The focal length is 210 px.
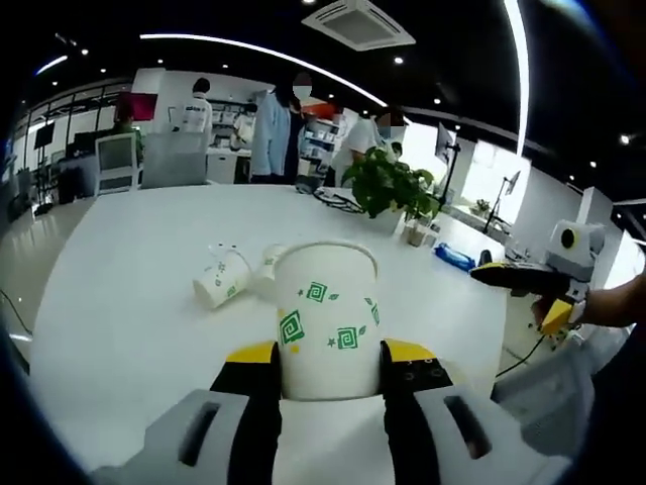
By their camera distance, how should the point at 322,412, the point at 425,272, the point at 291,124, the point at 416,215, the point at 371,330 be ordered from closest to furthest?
the point at 371,330 → the point at 322,412 → the point at 425,272 → the point at 416,215 → the point at 291,124

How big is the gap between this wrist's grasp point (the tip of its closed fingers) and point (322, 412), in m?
0.162

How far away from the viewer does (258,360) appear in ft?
0.280

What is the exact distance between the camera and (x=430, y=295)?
47.7 centimetres

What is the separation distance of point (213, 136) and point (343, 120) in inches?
145.73

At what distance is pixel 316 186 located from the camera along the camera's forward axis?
1103 millimetres

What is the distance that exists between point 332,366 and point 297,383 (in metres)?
0.019

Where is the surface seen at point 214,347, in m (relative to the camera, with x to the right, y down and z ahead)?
(-0.153, 0.141, 0.232)

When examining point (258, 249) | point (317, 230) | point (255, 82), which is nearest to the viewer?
point (258, 249)

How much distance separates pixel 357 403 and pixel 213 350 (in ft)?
0.652

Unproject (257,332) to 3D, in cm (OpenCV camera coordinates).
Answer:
(-10.2, 13.2, 27.9)

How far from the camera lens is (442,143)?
5.731ft

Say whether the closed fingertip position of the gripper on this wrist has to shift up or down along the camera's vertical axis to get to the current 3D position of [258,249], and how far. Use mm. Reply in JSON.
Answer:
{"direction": "up", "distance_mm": 34}

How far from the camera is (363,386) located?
7.8 centimetres

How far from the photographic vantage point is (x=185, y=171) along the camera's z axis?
111.4cm

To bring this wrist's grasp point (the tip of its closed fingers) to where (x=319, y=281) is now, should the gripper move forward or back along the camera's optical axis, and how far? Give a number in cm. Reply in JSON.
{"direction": "back", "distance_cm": 1.9}

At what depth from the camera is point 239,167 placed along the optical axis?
2.707 metres

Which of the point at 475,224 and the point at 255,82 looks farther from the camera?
the point at 255,82

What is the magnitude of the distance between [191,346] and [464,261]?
84.1 cm

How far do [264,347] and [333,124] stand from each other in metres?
6.393

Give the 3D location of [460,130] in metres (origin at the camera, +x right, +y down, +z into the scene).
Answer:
(3.649, -3.055, 4.451)

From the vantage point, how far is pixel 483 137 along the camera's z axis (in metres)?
3.983

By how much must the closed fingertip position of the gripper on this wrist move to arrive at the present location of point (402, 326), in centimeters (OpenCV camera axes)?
(14.0, 10.7, 23.4)

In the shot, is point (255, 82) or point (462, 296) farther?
point (255, 82)

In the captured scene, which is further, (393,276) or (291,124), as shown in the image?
(291,124)

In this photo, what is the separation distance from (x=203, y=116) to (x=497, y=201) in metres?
3.716

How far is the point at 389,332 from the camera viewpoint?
0.338m
